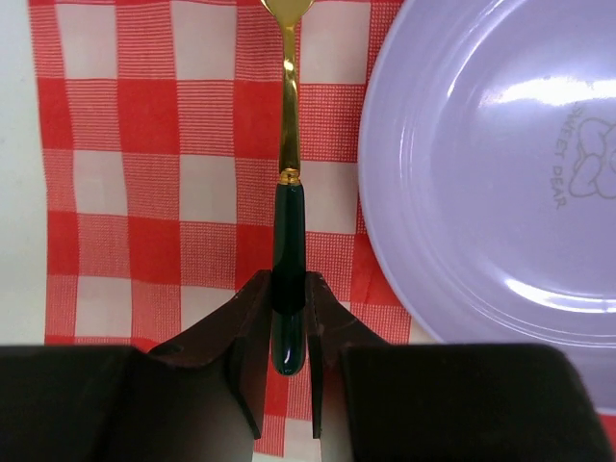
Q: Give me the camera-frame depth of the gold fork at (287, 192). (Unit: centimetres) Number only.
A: 13.6
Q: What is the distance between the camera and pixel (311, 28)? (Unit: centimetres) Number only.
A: 15.8
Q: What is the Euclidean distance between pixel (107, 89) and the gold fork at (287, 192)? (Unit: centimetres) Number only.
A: 11.0
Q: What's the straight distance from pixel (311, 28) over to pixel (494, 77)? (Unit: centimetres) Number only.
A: 7.7
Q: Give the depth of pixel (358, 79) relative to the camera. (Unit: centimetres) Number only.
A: 15.9
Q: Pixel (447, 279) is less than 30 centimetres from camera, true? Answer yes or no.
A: Yes.
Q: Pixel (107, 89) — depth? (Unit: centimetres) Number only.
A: 17.6
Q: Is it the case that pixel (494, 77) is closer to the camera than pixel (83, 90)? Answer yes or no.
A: Yes.
